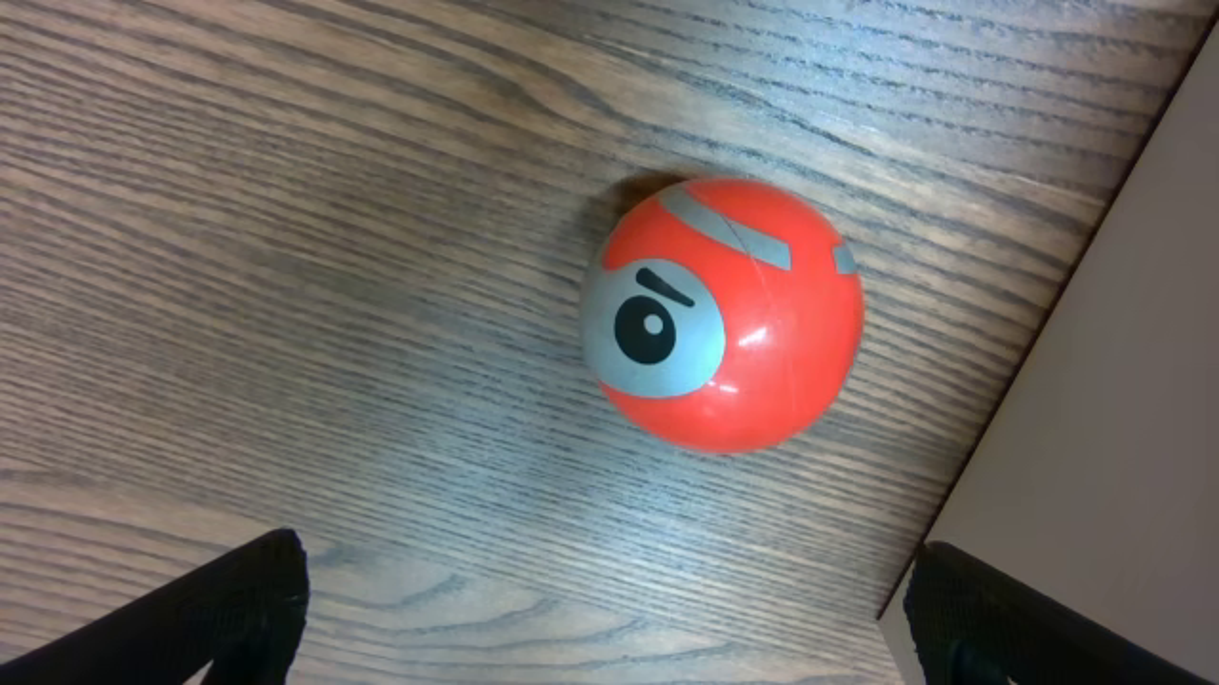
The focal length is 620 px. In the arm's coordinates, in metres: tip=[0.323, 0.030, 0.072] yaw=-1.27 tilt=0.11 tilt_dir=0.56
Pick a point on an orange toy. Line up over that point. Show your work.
Orange toy: pixel (720, 303)
Going straight down, the gripper lands at: (617, 365)
Error right in the picture ≈ 0.019 m
Error up in the picture ≈ 0.035 m
Picture right, in the arm's axes = (cos(yaw), sin(yaw)) = (cos(-1.27), sin(-1.27)) = (0.296, -0.955)
Picture up, in the arm's axes = (-sin(yaw), cos(yaw)) = (0.955, 0.296)
Move = error right × picture right + error up × picture up = 0.019 × (0.296, -0.955) + 0.035 × (0.955, 0.296) = (0.039, -0.008) m
Goal = tip + move = (0.323, 0.030) + (0.039, -0.008) = (0.362, 0.022) m
Length of the move = √(0.039² + (-0.008)²) = 0.040 m
Lined up before moving (within 0.02 m)? 0.040 ≥ 0.02, so no
